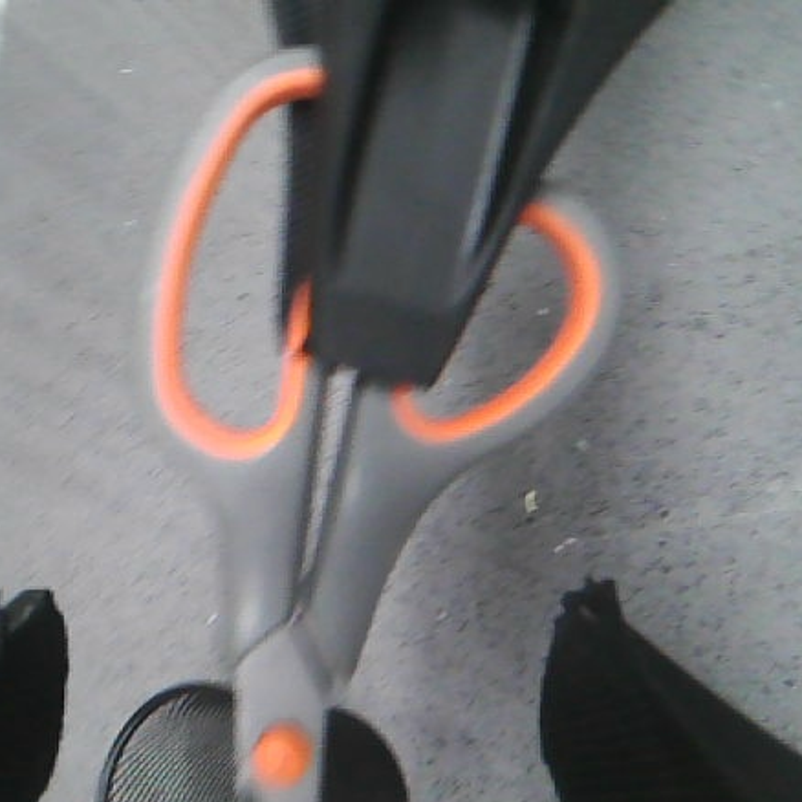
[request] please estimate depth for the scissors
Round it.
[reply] The estimated depth of the scissors from the camera is 6 inches.
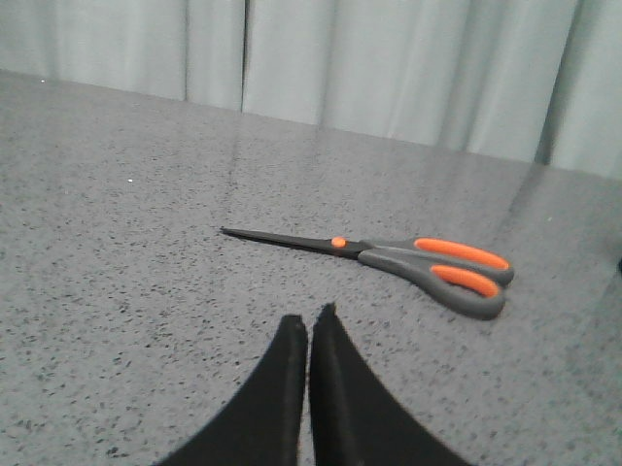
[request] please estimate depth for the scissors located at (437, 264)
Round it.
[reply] The estimated depth of the scissors located at (437, 264) from the camera is 13 inches.
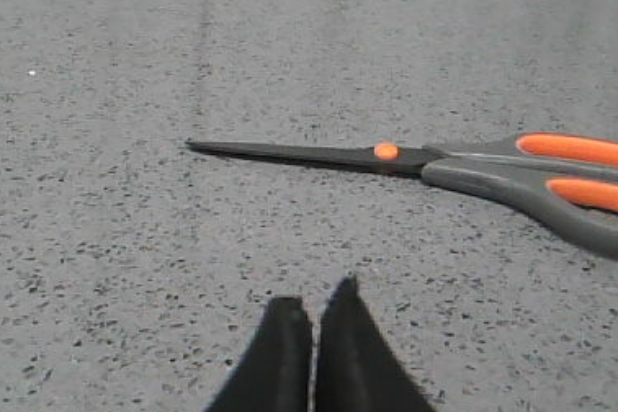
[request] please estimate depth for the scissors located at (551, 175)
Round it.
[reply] The estimated depth of the scissors located at (551, 175) from the camera is 12 inches.
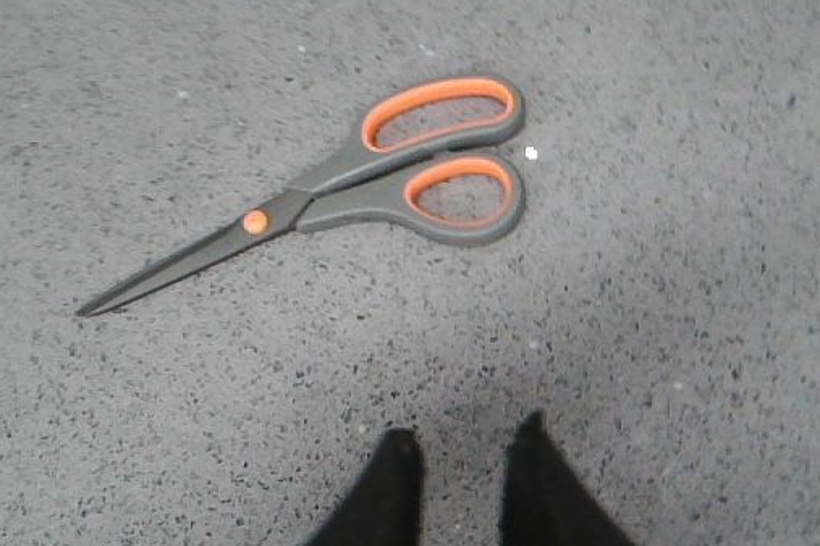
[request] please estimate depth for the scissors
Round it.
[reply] The estimated depth of the scissors from the camera is 13 inches.
